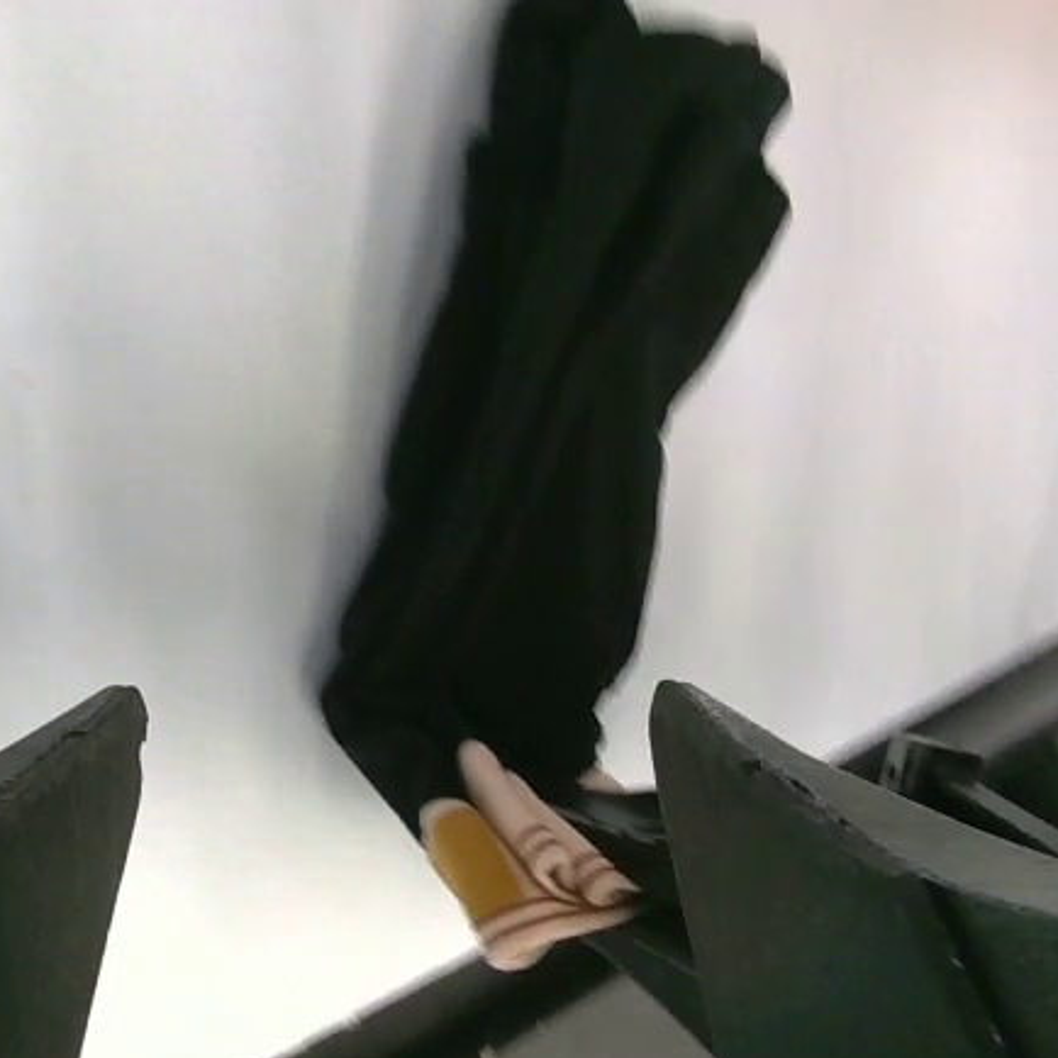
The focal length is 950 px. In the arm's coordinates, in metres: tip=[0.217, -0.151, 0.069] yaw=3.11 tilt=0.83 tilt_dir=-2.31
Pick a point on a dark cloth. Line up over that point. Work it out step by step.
Dark cloth: at (625, 205)
Spot straight below the gripper: (229, 600)
Offset right in the image ≈ 0.082 m
Offset up in the image ≈ 0.078 m
Image right, in the arm's axes = (cos(yaw), sin(yaw)) = (cos(3.11), sin(3.11)) = (-1.000, 0.032)
Image up, in the arm's axes = (-sin(yaw), cos(yaw)) = (-0.032, -1.000)
Move = offset right × image right + offset up × image up = 0.082 × (-1.000, 0.032) + 0.078 × (-0.032, -1.000) = (-0.084, -0.075) m
Target = tip + move = (0.217, -0.151) + (-0.084, -0.075) = (0.133, -0.226) m
Distance to move = √((-0.084)² + (-0.075)²) = 0.113 m
Lined up before moving (within 0.02 m)? 0.113 ≥ 0.02, so no
